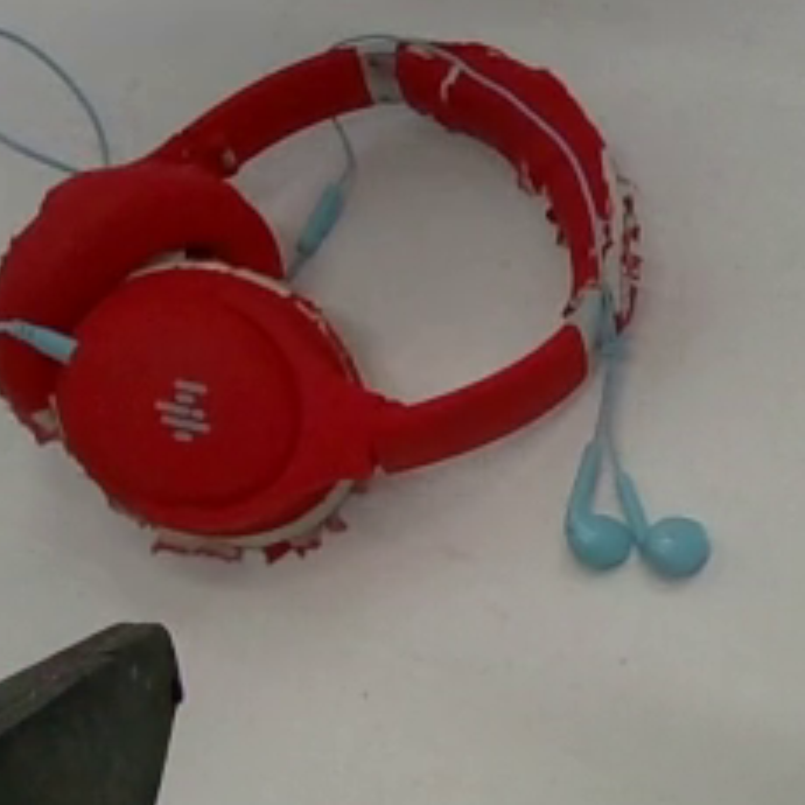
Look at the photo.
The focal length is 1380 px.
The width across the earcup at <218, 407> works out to 0.088 meters.
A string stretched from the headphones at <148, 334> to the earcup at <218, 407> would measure 0.029 meters.
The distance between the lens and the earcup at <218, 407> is 0.376 meters.
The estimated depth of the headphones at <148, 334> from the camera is 0.380 meters.
